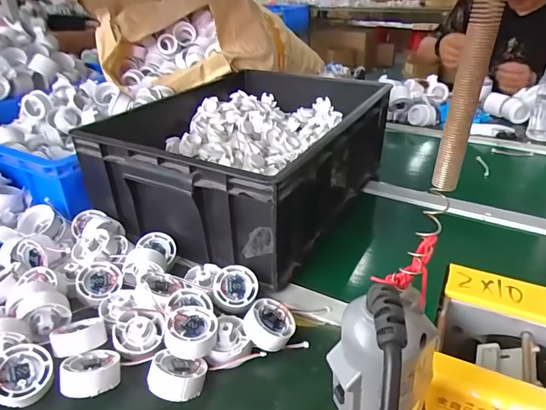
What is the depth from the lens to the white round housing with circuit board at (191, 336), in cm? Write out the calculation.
Edges: (163, 332), (217, 332)
Actual span across the line of sight: about 5.7 cm
Apparent span = 217 - 163 = 54 px
Focal length: about 410 px
Depth = focal length * actual span / apparent span = 410 * 5.7 / 54 = 43.3 cm
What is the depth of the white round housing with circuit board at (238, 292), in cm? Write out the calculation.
Edges: (235, 265), (235, 314)
Actual span across the line of sight: about 6.2 cm
Apparent span = 314 - 265 = 49 px
Depth = focal length * actual span / apparent span = 410 * 6.2 / 49 = 51.9 cm
